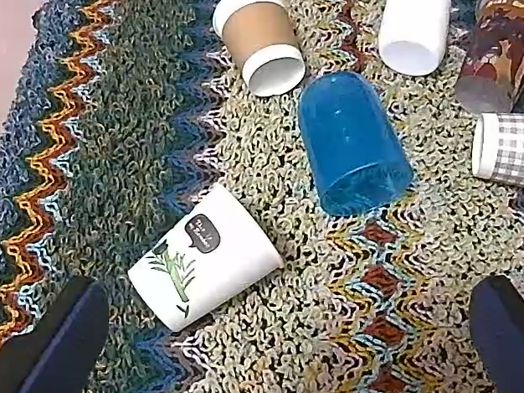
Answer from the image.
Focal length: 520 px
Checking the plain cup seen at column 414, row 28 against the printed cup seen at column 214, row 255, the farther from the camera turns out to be the plain cup.
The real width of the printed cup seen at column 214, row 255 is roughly 55 mm.
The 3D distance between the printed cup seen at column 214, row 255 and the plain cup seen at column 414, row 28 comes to 267 mm.
